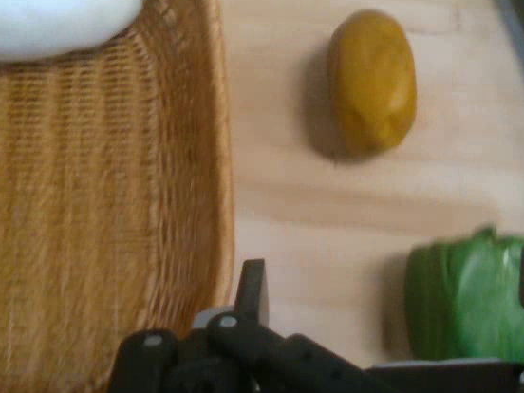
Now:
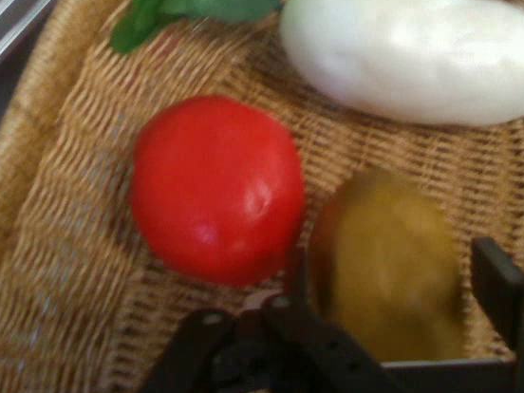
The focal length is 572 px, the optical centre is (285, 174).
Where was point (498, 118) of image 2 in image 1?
[100, 35]
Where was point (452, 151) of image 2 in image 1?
[91, 71]
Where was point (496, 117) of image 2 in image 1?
[98, 35]
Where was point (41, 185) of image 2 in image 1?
out of view
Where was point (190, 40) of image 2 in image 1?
out of view
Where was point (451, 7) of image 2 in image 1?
out of view
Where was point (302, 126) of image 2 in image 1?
out of view
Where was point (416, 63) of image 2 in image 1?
[12, 10]
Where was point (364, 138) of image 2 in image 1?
[21, 80]
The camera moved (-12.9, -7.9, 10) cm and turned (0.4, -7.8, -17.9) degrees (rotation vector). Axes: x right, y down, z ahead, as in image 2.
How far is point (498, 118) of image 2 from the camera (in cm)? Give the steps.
Match in image 1: (100, 35)
Lens distortion: small
Without the rotation = (100, 35) rotated by (-0.4, 7.8, 17.9) degrees = (231, 6)
Parallax in x = 231 - 498 = -267 px
Pixels from centre = 231 - 285 = -54 px
Depth = (focal length · move right - pixels from centre · move ahead) / parallax = (572 · (-12.9) - (-54) · 10) / (-267) = (-7378.8 - (-540)) / (-267) = -6838.8 / (-267) = 25.6 cm
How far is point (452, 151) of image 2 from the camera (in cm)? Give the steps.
Match in image 1: (91, 71)
Lens distortion: small
Without the rotation = (91, 71) rotated by (-0.4, 7.8, 17.9) degrees = (212, 37)
Parallax in x = 212 - 452 = -240 px
Pixels from centre = 212 - 285 = -73 px
Depth = (focal length · move right - pixels from centre · move ahead) / parallax = (572 · (-12.9) - (-73) · 10) / (-240) = (-7378.8 - (-730)) / (-240) = -6648.8 / (-240) = 27.7 cm
